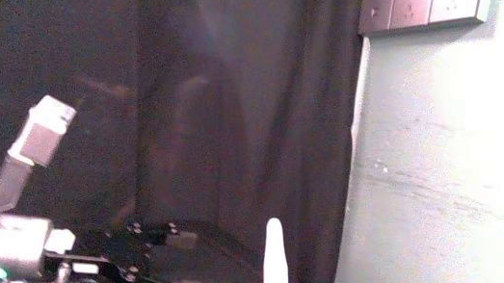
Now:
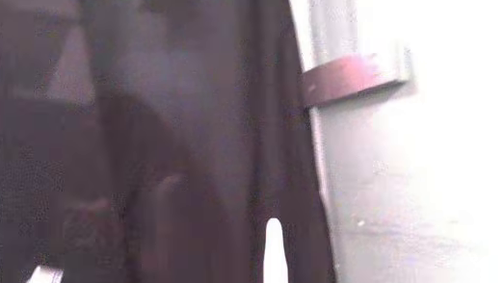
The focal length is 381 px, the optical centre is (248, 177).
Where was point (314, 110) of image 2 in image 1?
[368, 38]
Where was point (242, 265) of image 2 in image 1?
[252, 185]
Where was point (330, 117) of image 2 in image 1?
[383, 50]
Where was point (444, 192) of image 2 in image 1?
[489, 151]
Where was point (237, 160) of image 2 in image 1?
[272, 75]
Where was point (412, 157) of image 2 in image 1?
[464, 108]
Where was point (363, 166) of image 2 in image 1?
[405, 110]
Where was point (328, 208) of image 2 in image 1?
[353, 147]
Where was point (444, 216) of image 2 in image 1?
[481, 177]
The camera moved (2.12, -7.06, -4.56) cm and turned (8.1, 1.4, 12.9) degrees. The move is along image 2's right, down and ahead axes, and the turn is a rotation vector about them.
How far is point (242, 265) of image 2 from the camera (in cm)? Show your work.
Same point in image 1: (252, 185)
Lens distortion: small
Without the rotation = (252, 185) rotated by (-8.1, -1.4, -12.9) degrees = (251, 239)
Disparity in y = 239 - 265 = -26 px
Pixels from centre = 239 - 177 = 62 px
Depth = (focal length * move down - pixels from centre * move ahead) / disparity = (381 * (-7.06) - 62 * (-4.56)) / (-26) = (-2689.86 - (-282.72)) / (-26) = -2407.14 / (-26) = 92.6 cm
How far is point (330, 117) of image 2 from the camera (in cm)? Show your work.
Same point in image 1: (383, 50)
Lens distortion: small
Without the rotation = (383, 50) rotated by (-8.1, -1.4, -12.9) degrees = (343, 84)
Disparity in y = 84 - 117 = -33 px
Pixels from centre = 84 - 177 = -93 px
Depth = (focal length * move down - pixels from centre * move ahead) / disparity = (381 * (-7.06) - (-93) * (-4.56)) / (-33) = (-2689.86 - 424.08) / (-33) = -3113.94 / (-33) = 94.4 cm
